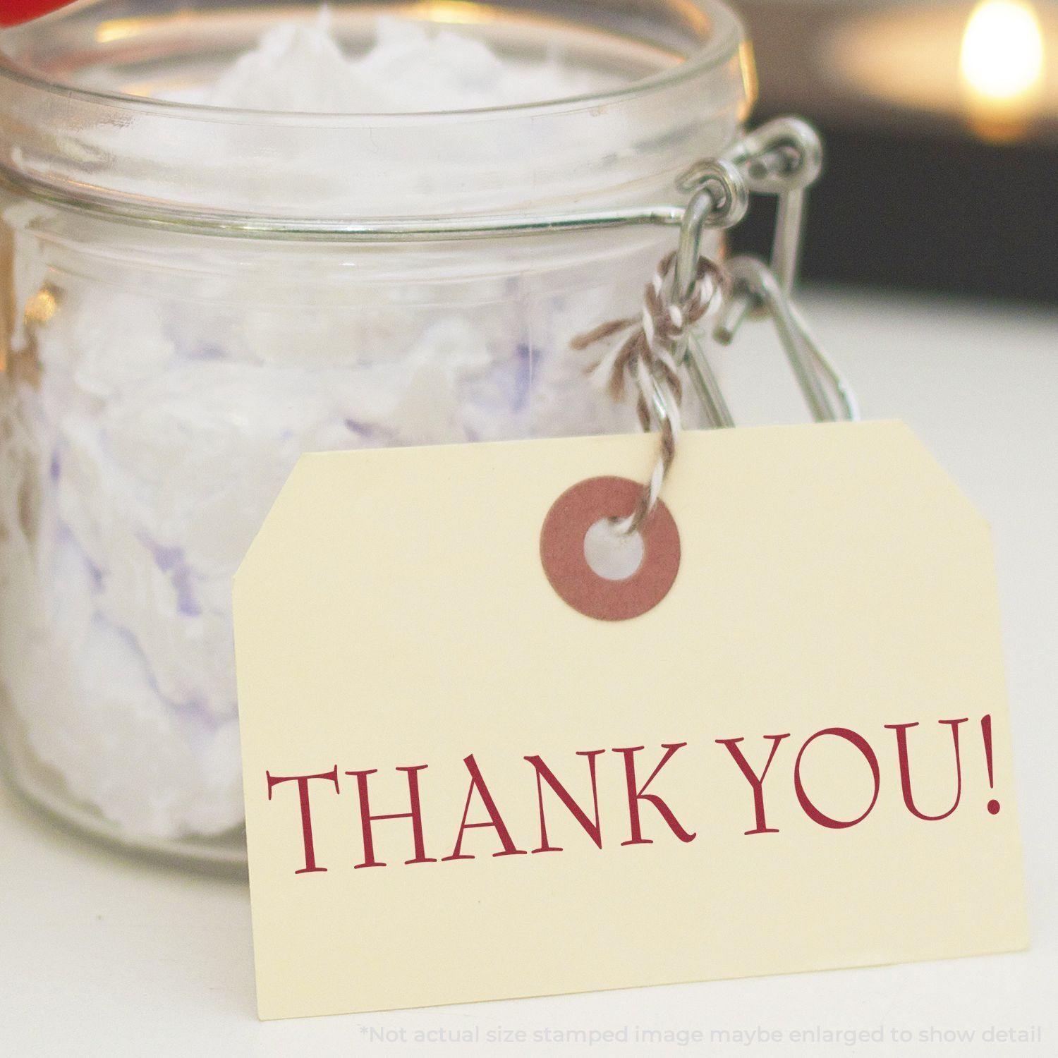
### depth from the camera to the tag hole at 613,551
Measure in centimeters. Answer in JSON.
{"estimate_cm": 17.9}

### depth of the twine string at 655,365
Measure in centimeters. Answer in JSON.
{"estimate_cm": 17.9}

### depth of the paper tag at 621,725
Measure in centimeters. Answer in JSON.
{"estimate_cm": 17.8}

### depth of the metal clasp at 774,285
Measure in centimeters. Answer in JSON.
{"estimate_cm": 20.3}

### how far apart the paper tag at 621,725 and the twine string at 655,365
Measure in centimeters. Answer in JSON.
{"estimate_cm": 2.8}

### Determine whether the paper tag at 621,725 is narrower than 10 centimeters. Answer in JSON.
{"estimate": true}

